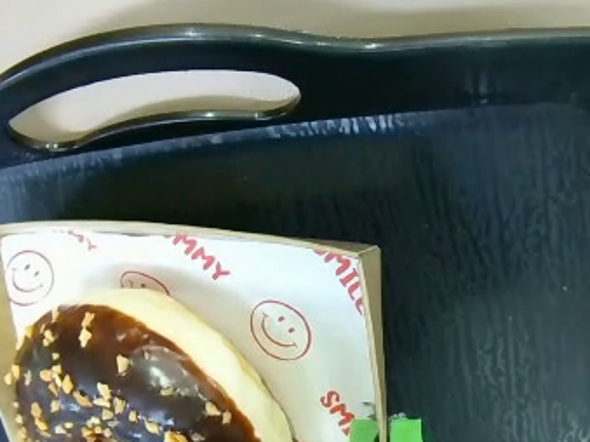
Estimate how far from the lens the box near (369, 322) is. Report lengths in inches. 5.6in
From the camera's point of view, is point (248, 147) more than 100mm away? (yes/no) yes
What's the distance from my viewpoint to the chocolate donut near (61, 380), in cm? 16.0cm
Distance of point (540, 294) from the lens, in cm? 16.5cm
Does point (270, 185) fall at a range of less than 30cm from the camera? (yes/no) yes
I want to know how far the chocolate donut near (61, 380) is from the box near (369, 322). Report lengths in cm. 8.5cm
